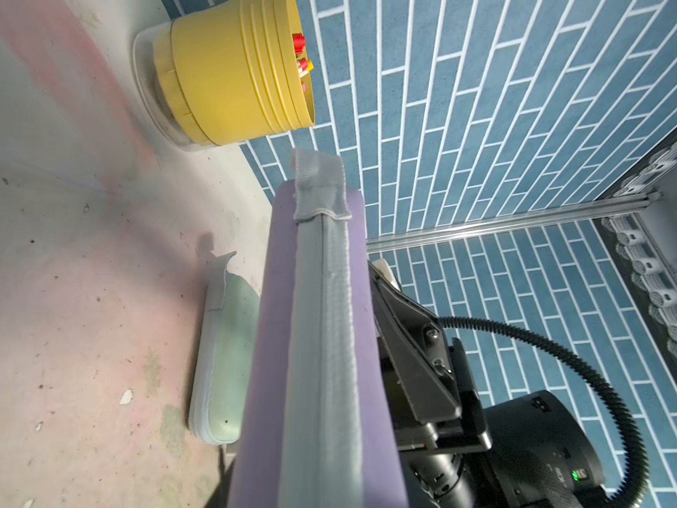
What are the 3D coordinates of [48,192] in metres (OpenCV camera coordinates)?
(-0.183, -0.037, 0.168)

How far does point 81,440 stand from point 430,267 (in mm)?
798

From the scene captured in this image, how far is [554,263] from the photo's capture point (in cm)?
80.4

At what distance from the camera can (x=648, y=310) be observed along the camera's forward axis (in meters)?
0.735

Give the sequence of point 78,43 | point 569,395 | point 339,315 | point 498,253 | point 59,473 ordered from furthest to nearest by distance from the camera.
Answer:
point 498,253 > point 569,395 > point 78,43 > point 59,473 > point 339,315

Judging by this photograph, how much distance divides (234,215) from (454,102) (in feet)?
1.352

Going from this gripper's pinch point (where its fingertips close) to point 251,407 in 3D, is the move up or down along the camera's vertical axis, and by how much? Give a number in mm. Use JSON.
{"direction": "up", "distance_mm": 19}

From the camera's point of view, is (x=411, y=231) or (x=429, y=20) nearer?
(x=429, y=20)

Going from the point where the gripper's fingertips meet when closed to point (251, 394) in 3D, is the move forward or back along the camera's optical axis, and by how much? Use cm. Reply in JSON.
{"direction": "back", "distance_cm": 2.0}

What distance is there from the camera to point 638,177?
0.751 metres

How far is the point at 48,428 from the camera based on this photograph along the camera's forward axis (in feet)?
0.480

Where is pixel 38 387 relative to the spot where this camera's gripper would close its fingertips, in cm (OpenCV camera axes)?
(-16.5, 1.5, 5.4)

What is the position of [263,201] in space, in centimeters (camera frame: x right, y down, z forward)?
(-15.8, -9.9, 58.5)

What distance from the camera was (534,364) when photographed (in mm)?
710

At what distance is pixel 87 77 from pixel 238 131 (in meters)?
0.123

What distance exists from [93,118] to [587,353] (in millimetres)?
972

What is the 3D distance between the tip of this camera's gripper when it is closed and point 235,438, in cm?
23.5

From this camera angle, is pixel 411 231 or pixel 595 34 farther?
pixel 411 231

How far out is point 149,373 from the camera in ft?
0.740

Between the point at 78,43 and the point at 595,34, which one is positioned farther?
the point at 595,34

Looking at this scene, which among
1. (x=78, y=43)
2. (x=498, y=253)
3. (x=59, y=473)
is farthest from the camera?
(x=498, y=253)

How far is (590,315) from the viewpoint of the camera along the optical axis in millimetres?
742

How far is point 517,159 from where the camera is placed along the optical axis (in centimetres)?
66.2

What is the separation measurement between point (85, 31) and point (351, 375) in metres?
0.309

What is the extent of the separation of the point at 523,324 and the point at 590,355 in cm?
14.5

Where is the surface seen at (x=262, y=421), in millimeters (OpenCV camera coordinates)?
(-19, 39, 67)

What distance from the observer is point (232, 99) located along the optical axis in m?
0.264
